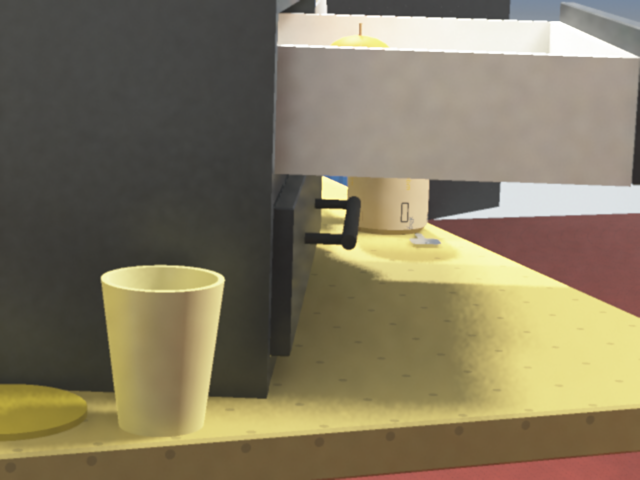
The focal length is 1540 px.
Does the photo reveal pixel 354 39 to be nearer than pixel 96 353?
No

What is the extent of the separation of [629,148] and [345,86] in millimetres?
167

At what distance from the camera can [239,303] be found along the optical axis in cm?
88.7

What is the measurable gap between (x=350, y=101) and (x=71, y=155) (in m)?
0.162

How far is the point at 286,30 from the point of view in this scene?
129.6cm

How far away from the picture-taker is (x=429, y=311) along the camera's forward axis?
112.5cm

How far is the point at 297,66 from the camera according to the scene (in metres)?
0.888

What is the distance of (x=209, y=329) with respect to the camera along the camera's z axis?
820 mm

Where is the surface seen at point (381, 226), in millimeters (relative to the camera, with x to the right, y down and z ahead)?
(56, -12, 1411)

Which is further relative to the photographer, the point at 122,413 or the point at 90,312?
the point at 90,312

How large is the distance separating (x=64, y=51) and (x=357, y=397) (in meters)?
0.261

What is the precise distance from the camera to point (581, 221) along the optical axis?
620.2cm

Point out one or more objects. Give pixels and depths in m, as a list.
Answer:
- key (424,242): 1.369 m

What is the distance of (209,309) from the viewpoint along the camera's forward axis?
81.5cm

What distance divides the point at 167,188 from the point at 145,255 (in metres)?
0.041

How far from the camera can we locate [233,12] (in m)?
0.856

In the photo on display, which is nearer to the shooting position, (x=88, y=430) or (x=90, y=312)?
(x=88, y=430)

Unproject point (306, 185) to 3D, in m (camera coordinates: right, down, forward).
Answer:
(-0.009, -0.037, 1.041)
